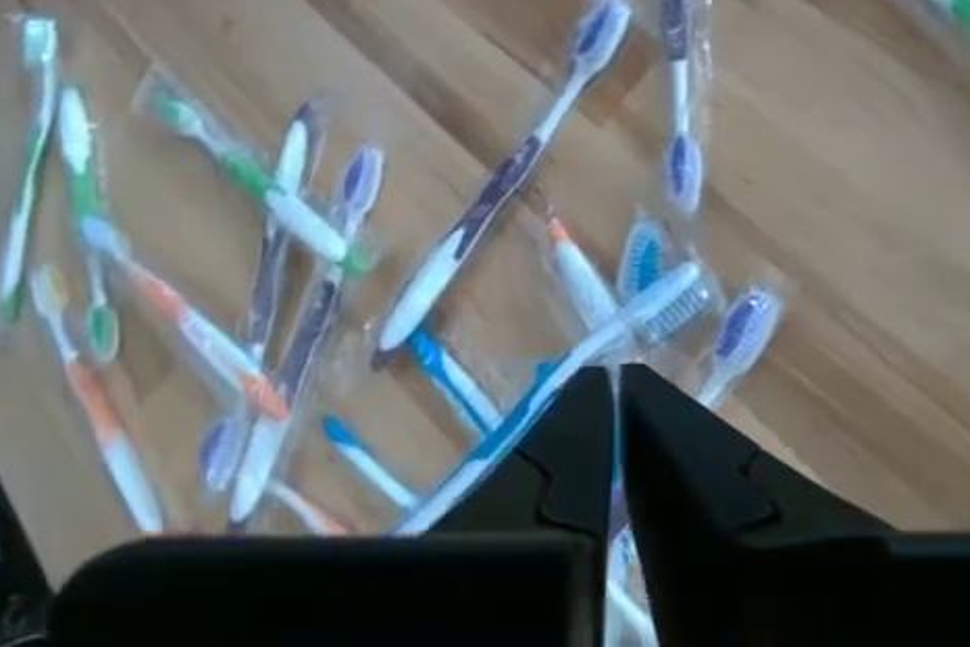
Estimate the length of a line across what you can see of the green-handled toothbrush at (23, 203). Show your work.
Real size ≈ 18.7 cm
Edge pixels: (11, 322), (44, 18)
Apparent size = √((44 - 11)² + (322 - 18)²) = 306 px
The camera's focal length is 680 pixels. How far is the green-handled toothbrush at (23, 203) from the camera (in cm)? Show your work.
Distance from the camera = focal length · real size / apparent size = 680 · 18.7 / 306 = 41.6 cm
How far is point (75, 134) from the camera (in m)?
0.389
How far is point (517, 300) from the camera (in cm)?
27.8
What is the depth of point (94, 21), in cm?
41.4
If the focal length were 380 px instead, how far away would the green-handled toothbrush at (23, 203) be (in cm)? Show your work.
Distance from the camera = focal length · real size / apparent size = 380 · 18.7 / 306 = 23.2 cm
